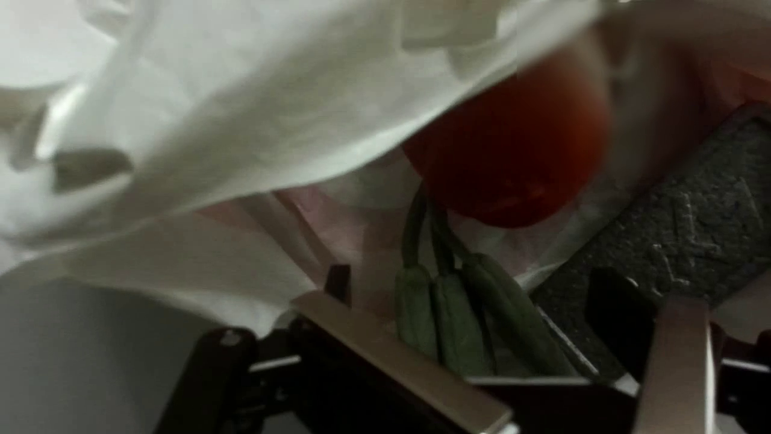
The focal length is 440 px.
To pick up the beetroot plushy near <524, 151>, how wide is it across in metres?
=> about 0.065 metres
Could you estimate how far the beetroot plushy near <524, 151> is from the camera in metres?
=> about 0.141 metres
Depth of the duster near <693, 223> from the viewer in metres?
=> about 0.179 metres
